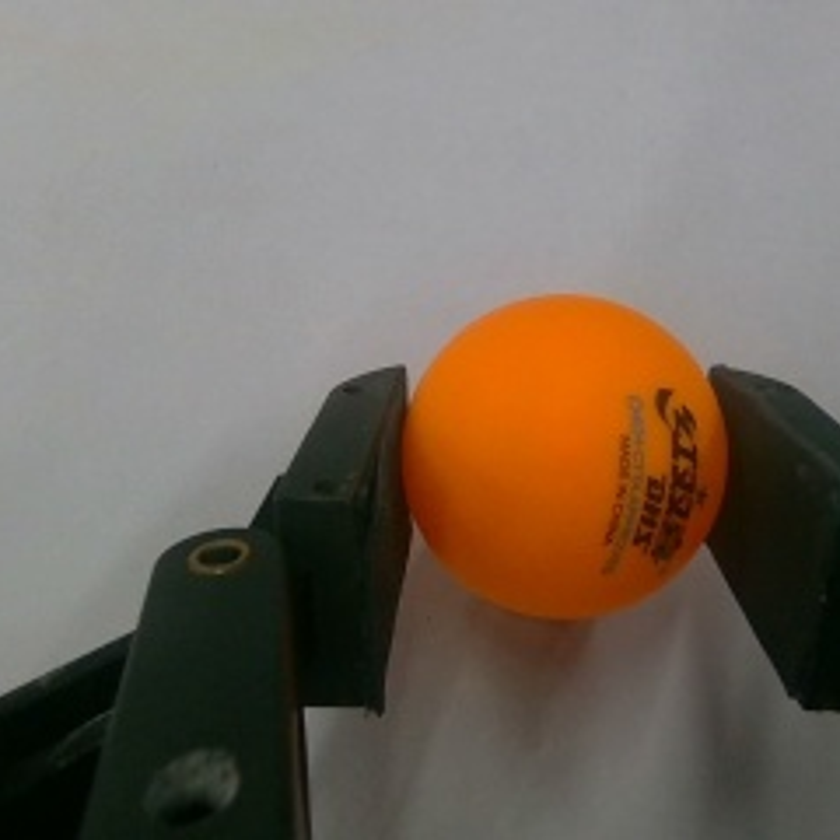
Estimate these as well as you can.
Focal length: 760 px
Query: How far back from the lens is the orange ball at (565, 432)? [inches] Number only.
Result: 3.0
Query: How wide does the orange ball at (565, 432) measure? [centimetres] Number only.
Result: 3.5
